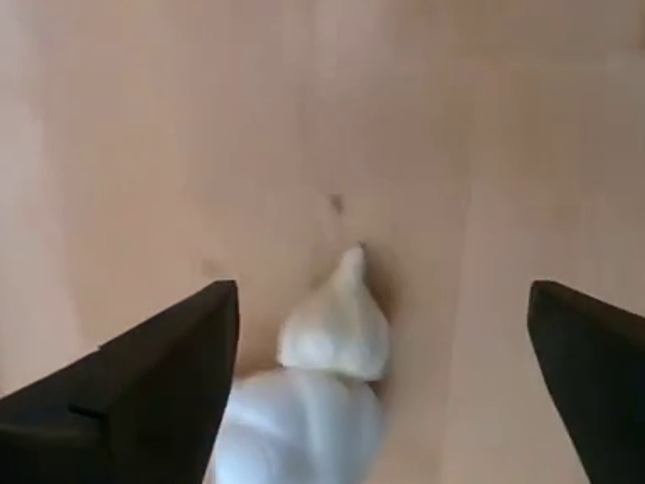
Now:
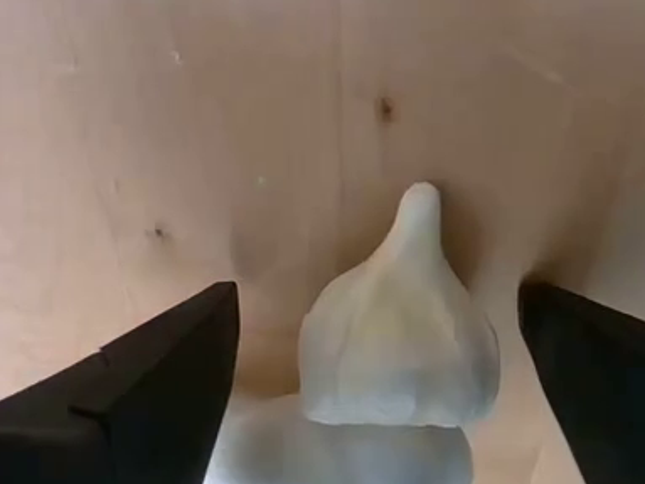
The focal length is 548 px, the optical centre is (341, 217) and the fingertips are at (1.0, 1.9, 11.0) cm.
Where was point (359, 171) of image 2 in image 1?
[323, 239]
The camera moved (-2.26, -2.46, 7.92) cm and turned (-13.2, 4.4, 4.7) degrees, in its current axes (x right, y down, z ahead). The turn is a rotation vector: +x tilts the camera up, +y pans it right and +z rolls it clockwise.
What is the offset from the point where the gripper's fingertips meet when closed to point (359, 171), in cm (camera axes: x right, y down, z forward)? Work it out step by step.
In image 1: (323, 239)
Lens distortion: small
Corrected for the turn = (323, 239) rotated by (13.2, -4.4, -4.7) degrees = (276, 115)
Shift in x = 276 - 359 = -83 px
Pixels from centre = 276 - 341 = -65 px
Depth = (focal length × move right - pixels from centre × move ahead) / shift = (548 × (-2.26) - (-65) × 7.92) / (-83) = (-1238.48 - (-514.8)) / (-83) = -723.68 / (-83) = 8.7 cm
Right of the camera = (x - centre x) × depth / focal length = (359 - 341) × 8.7 / 548 = 0.3 cm
Down from the camera = (y - centre y) × depth / focal length = (171 - 217) × 8.7 / 548 = -0.7 cm
From the fingertips = (right, down, depth) - fingertips = (0.3, -0.7, 8.7) - (1.0, 1.9, 11.0) = (-0.7, -2.6, -2.3) cm
Would closing now pinch that exact spot? no
